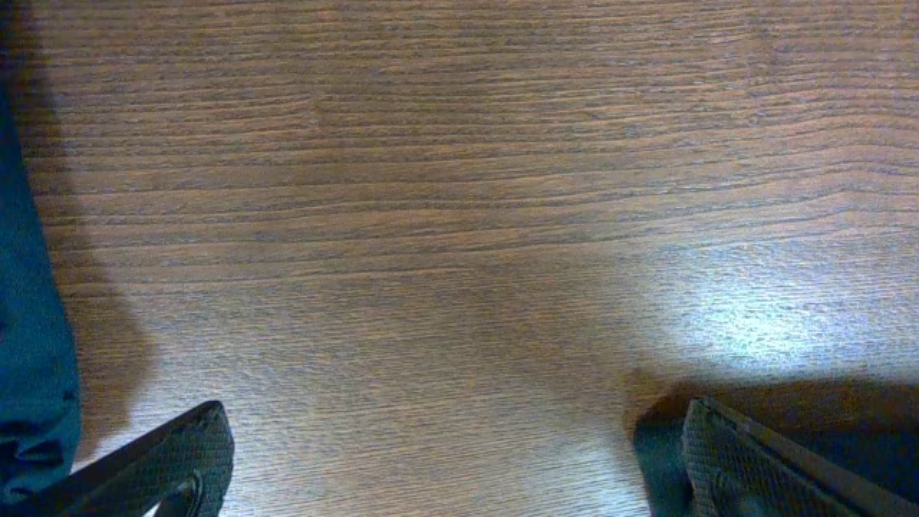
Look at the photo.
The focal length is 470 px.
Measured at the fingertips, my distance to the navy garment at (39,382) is 145 millimetres.
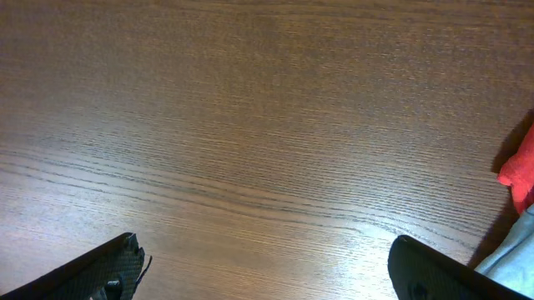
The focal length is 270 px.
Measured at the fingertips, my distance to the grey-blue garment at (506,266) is 231 millimetres.
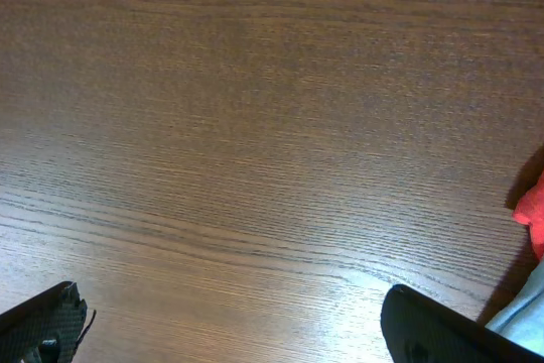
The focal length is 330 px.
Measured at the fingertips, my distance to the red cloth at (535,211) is 206 millimetres.
